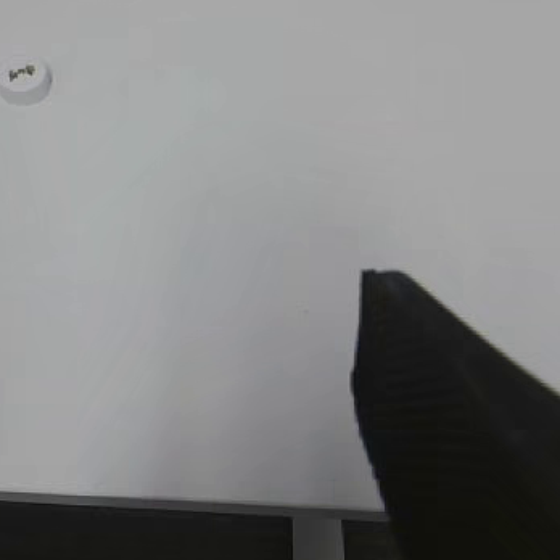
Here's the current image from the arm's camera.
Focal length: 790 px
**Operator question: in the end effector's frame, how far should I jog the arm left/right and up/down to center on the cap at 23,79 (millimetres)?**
80 mm left, then 64 mm down

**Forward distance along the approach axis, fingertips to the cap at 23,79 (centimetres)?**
32.6 cm

